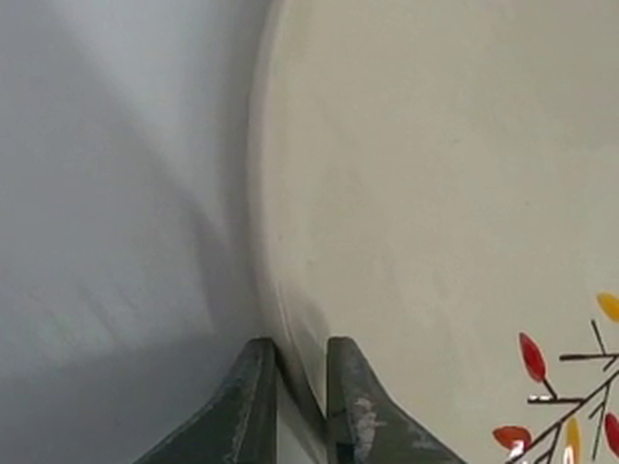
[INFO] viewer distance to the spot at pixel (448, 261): 16.2 centimeters
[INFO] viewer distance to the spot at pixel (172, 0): 14.2 centimeters
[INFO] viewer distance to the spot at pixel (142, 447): 13.3 centimeters
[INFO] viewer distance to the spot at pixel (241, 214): 14.5 centimeters
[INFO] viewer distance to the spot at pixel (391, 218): 15.5 centimeters
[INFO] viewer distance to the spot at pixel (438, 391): 15.7 centimeters
